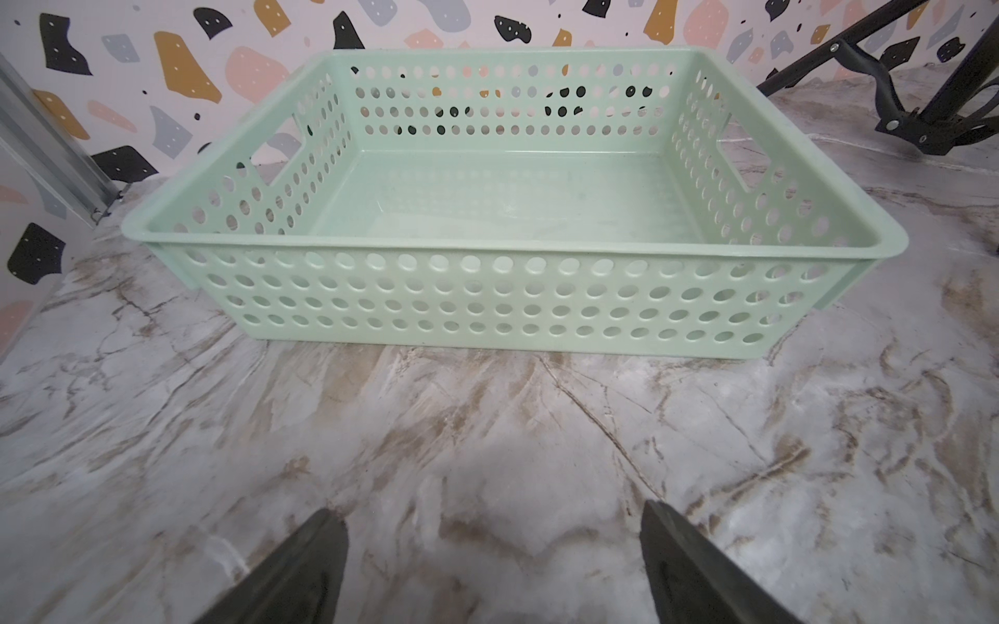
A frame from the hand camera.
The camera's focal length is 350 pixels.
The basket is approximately 33.1 cm in width.
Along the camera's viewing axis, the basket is 17.4 cm out.
